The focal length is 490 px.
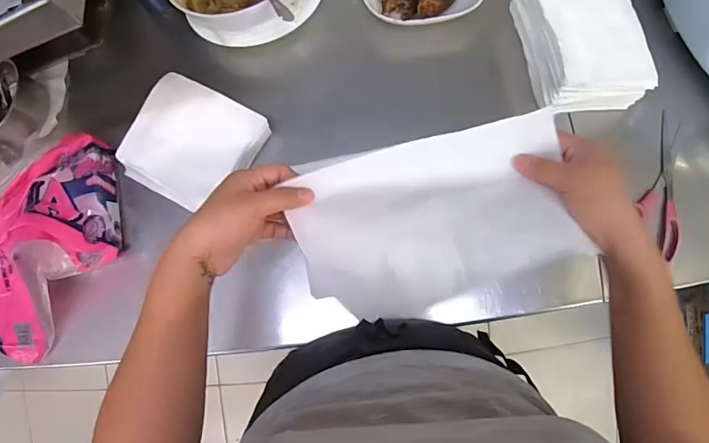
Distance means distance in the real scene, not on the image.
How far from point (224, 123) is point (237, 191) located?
5.87 inches

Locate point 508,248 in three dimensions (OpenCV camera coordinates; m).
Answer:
(0.117, 0.018, 0.359)

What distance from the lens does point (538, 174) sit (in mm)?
401

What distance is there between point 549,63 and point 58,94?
0.66 m

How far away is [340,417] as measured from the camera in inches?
12.31

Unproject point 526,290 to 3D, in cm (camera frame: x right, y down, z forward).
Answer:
(20.2, 7.6, 54.7)

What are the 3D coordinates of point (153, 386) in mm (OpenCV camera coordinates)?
(-159, 131, 354)

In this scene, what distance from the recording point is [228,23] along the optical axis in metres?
0.55

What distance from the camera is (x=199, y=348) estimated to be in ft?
1.29

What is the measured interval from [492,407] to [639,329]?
5.40 inches

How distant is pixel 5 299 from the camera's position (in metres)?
0.48

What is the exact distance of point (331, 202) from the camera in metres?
0.42

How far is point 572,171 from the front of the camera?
38.2 centimetres

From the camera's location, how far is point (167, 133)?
54.3 cm

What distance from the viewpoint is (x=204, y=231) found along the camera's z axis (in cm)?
39.5

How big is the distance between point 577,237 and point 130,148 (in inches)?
19.34
